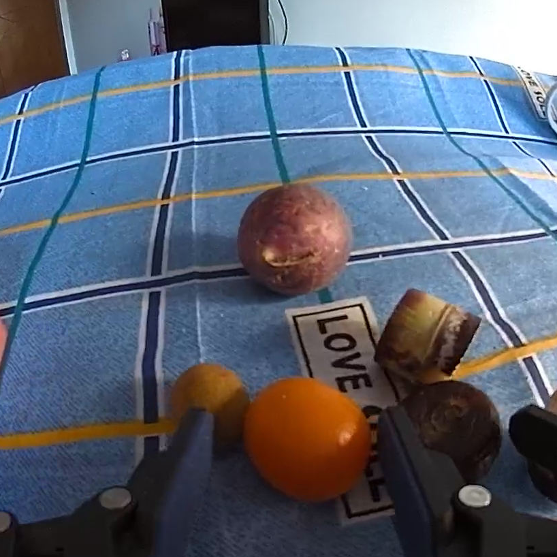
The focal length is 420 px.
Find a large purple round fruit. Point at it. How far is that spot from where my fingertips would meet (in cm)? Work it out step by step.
Where the fingertips would meet: at (295, 420), depth ≈ 13.1 cm
Large purple round fruit: at (295, 240), depth ≈ 16.0 cm
Forward = object depth - fingertip depth = 16.0 - 13.1 = 2.9 cm
Right of the fingertips ≈ 0.0 cm
Down from the fingertips ≈ -6.3 cm
Straight-line distance = √(forward² + right² + down²) = √(2.9² + 0.0² + (-6.3)²) = 6.9 cm
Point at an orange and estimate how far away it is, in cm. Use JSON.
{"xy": [308, 437], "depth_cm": 11.0}
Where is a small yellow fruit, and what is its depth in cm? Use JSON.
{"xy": [212, 397], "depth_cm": 12.7}
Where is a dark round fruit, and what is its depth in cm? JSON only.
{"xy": [455, 425], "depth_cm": 11.7}
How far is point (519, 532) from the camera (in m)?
0.062
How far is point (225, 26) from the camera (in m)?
1.380
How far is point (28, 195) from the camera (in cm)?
26.4
